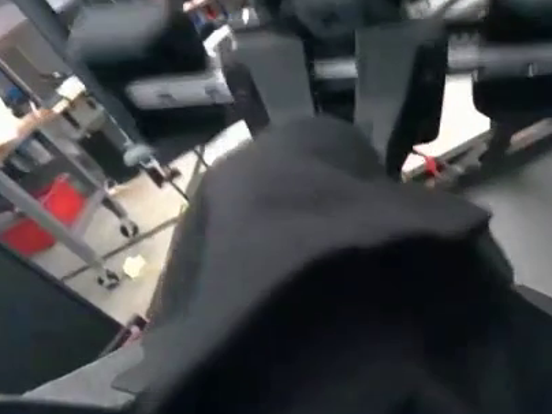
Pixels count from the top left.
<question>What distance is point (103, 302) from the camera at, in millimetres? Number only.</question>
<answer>2815</answer>
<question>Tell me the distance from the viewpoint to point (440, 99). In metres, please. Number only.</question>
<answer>0.154</answer>
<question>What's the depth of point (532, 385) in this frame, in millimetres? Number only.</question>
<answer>77</answer>
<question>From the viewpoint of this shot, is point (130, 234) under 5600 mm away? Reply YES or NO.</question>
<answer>YES</answer>
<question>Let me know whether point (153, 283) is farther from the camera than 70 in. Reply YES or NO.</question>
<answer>YES</answer>
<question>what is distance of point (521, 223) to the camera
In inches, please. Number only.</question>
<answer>17.4</answer>
